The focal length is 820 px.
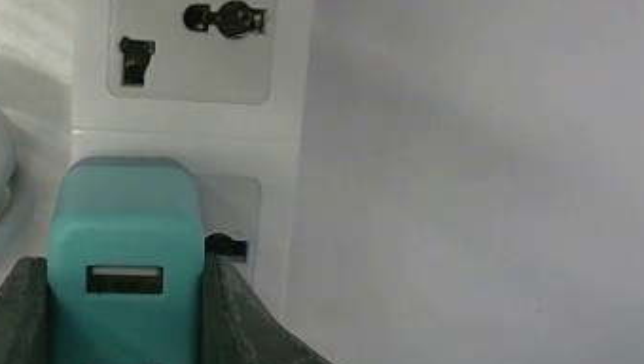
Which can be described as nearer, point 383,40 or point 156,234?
point 156,234

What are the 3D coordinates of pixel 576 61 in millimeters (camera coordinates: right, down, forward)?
(59, -29, 213)

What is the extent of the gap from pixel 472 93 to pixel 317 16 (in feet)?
0.14

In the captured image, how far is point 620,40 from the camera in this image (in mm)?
214

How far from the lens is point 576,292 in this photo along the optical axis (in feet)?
0.75

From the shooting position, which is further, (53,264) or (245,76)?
(245,76)

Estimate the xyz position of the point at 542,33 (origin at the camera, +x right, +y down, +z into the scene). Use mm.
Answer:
(50, -35, 210)

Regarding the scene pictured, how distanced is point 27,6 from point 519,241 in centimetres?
13.6

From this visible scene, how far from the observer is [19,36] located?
188 mm

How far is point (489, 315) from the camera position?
226mm

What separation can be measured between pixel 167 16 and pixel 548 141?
4.07 inches

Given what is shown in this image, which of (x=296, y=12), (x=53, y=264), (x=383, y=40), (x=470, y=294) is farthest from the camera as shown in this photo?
(x=470, y=294)

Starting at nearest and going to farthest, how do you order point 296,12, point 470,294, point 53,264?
1. point 53,264
2. point 296,12
3. point 470,294

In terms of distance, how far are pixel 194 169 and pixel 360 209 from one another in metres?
0.06

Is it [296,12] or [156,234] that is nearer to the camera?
[156,234]

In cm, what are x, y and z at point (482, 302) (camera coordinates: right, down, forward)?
(3.9, 3.1, 22.5)

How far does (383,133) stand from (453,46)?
2.6 centimetres

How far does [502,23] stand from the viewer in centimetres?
20.8

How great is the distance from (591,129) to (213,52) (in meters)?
0.10

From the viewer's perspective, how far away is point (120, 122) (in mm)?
164

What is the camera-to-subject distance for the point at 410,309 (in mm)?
222

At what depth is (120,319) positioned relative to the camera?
128mm

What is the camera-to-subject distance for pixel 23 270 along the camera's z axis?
126 mm
